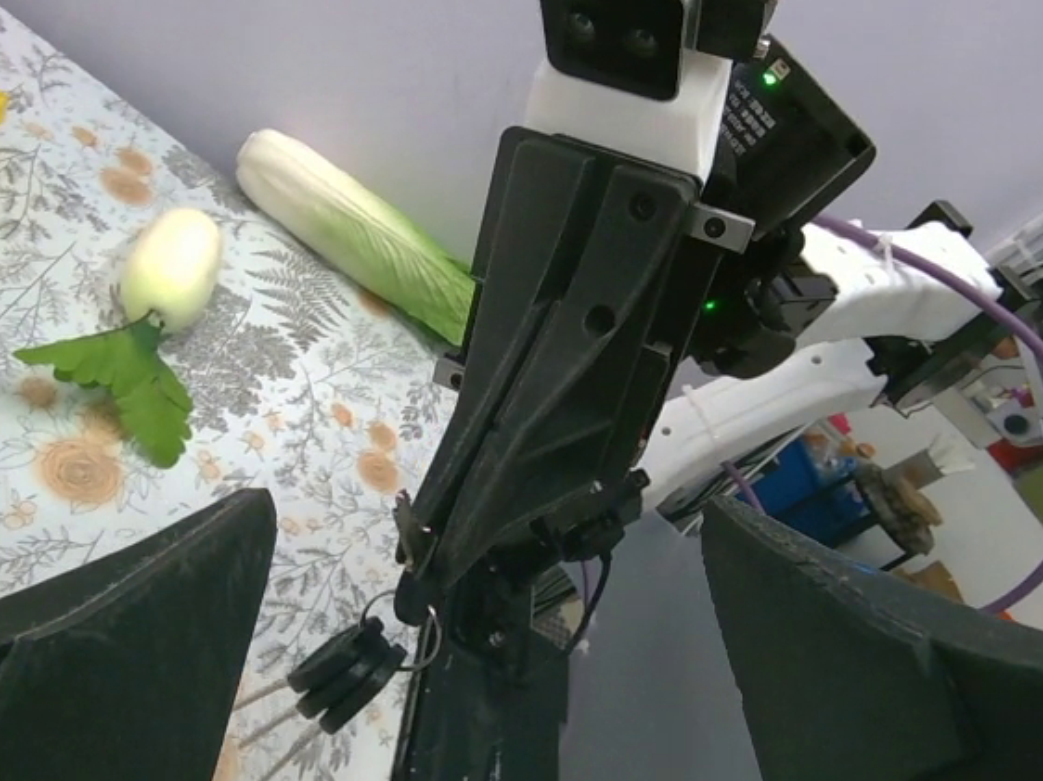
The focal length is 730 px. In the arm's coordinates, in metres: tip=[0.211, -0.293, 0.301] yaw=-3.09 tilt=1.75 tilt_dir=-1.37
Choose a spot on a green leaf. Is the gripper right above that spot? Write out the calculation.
Green leaf: pixel (121, 360)
Where the gripper would land: below the image
Offset right in the image ≈ -0.091 m
Offset up in the image ≈ 0.260 m
Image right, in the arm's axes = (cos(yaw), sin(yaw)) = (cos(-3.09), sin(-3.09)) = (-0.999, -0.052)
Image up, in the arm's axes = (-sin(yaw), cos(yaw)) = (0.052, -0.999)
Move = offset right × image right + offset up × image up = -0.091 × (-0.999, -0.052) + 0.260 × (0.052, -0.999) = (0.104, -0.255) m
Target = tip + move = (0.211, -0.293) + (0.104, -0.255) = (0.315, -0.548) m
Length of the move = √(0.104² + (-0.255)²) = 0.275 m
Lined up (within 0.02 m)? 0.275 ≥ 0.02, so no
